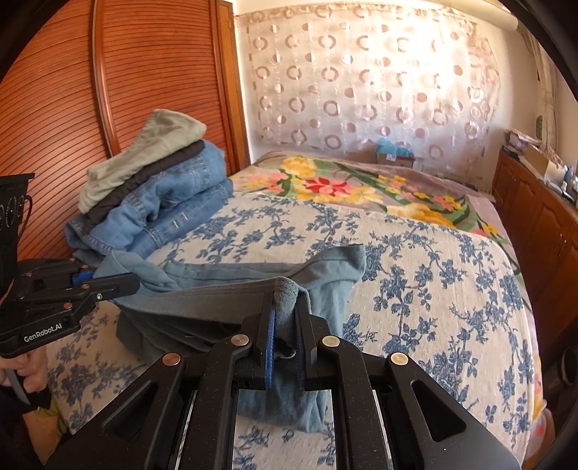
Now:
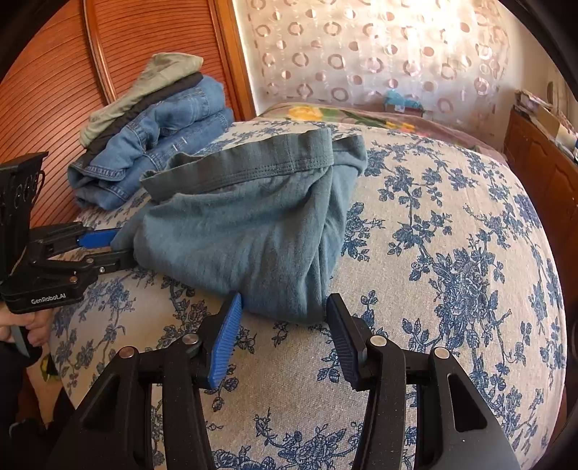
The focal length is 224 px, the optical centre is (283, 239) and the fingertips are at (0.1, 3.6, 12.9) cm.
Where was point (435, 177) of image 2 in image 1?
[427, 275]
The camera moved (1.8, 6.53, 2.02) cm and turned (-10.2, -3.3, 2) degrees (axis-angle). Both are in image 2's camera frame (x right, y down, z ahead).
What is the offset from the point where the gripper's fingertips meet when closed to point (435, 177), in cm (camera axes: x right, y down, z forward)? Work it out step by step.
In image 1: (427, 275)
Lens distortion: too large to triangulate
Estimated depth ≈ 19.5 cm
Right of the camera ≈ 16.7 cm
Down from the camera ≈ -6.8 cm
From the fingertips = (right, down, depth) − fingertips = (16.7, -6.8, 19.5) − (0.1, 3.6, 12.9) = (16.6, -10.4, 6.6) cm
Between the fingers? no
